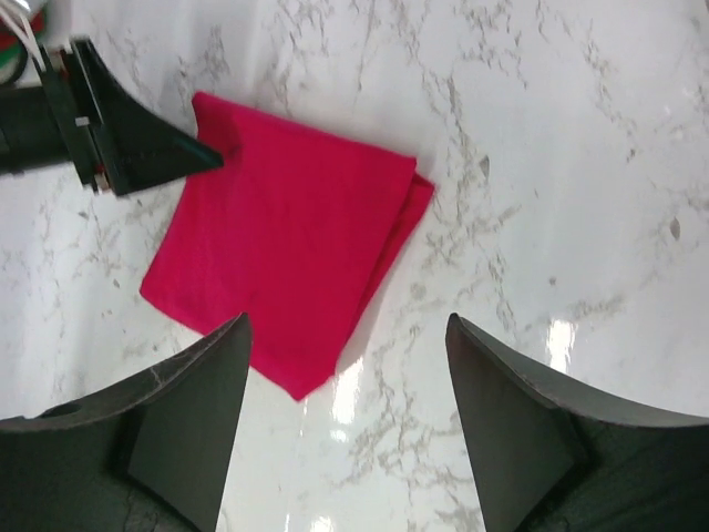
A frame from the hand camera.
Input: Quick check: fingertips to the cloth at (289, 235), along the approach axis, how far?
a. 9.5 centimeters
b. 31.8 centimeters
c. 17.4 centimeters
Output: c
Input: For the cloth, what's the left/right correction for the gripper?
a. 4.9 centimeters to the left
b. 4.9 centimeters to the right
Output: a
